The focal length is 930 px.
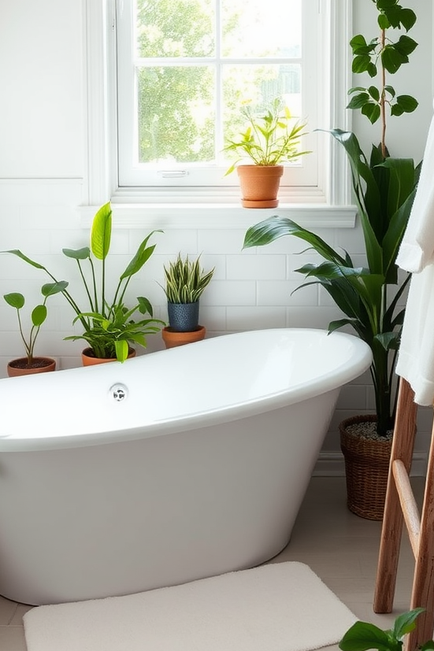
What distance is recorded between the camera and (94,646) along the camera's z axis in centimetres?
250

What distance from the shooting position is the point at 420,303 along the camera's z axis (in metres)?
2.19

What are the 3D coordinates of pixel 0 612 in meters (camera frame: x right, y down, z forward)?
(-0.60, 0.80, 2.70)

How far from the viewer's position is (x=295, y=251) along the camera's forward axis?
346 cm

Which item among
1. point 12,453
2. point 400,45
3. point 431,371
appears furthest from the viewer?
point 400,45

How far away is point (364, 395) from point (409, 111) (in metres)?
1.10

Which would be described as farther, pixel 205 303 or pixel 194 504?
pixel 205 303

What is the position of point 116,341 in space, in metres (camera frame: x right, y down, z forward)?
(-0.34, 0.05, 3.23)

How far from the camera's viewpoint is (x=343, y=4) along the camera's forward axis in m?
3.28

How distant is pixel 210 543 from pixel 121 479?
388 millimetres

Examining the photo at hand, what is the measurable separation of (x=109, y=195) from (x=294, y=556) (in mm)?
1460

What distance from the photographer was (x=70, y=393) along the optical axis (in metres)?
3.12

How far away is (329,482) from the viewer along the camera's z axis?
358cm

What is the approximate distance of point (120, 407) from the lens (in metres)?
3.18

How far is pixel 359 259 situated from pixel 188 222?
648 mm

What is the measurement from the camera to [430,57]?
3324mm

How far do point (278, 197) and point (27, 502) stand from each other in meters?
1.56

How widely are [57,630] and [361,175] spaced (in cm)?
163

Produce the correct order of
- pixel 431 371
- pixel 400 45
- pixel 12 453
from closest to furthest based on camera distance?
pixel 431 371 < pixel 12 453 < pixel 400 45

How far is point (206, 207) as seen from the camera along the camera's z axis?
3432 millimetres

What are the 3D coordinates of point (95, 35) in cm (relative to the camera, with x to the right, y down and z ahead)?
(-44, -106, 333)

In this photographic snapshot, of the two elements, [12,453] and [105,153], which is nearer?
[12,453]

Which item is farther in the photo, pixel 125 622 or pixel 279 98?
pixel 279 98
